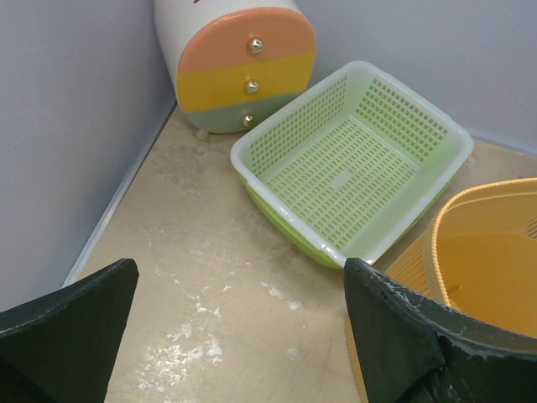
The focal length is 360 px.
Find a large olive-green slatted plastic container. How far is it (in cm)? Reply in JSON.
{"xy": [352, 159], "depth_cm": 68.2}
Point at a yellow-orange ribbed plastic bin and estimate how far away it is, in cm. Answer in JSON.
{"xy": [508, 258], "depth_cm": 43.8}
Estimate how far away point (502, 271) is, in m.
0.46
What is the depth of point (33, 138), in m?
0.43
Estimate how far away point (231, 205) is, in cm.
62.0
